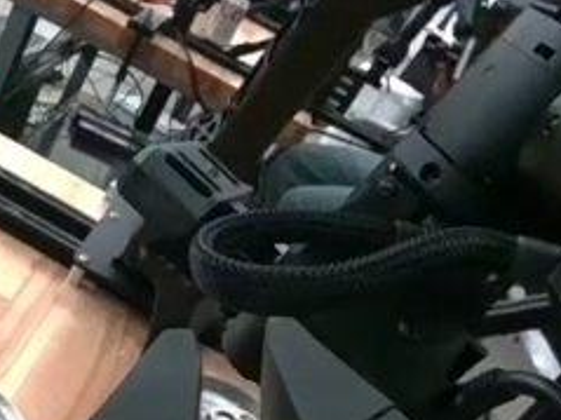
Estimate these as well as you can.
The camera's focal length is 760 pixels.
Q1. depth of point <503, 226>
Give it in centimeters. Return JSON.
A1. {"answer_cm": 24.4}

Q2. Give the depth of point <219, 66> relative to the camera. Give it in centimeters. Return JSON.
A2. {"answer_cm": 171.8}

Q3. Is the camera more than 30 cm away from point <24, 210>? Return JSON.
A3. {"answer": true}

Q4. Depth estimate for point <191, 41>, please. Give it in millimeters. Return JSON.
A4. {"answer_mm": 1740}

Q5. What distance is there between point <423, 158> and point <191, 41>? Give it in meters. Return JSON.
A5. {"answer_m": 1.558}

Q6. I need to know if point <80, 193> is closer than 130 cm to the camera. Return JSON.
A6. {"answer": true}

